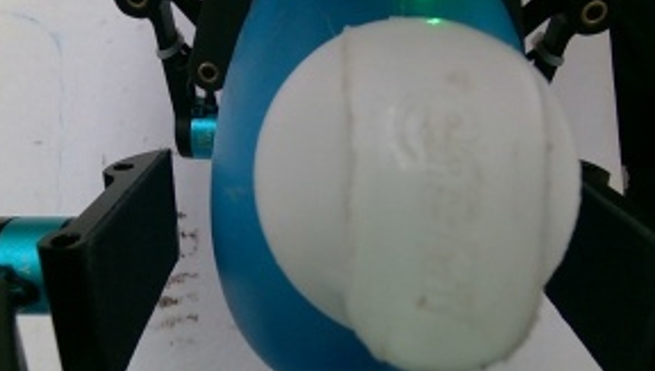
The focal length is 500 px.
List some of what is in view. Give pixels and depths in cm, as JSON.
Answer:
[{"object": "white cap", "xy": [415, 199], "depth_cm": 5.6}]

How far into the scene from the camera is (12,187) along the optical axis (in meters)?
0.262

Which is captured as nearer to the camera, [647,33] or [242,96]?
[242,96]

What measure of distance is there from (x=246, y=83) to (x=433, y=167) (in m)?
0.041

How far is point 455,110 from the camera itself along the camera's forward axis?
5.6 cm

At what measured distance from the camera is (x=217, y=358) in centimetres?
25.4

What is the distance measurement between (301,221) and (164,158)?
0.062 meters

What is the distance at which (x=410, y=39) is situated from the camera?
0.202 ft

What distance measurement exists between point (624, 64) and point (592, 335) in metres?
0.382

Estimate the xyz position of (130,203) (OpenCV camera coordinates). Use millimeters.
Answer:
(-35, 3, 86)

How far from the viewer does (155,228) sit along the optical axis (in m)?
0.098

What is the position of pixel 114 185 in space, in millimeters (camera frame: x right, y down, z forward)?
(-40, 0, 90)

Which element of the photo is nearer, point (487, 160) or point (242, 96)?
point (487, 160)

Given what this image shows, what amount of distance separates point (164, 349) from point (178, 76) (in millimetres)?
160

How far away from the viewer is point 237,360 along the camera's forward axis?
25.4 cm

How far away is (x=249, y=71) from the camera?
0.084 m

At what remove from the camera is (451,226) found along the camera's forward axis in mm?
56

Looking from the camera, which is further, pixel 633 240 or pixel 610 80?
pixel 610 80
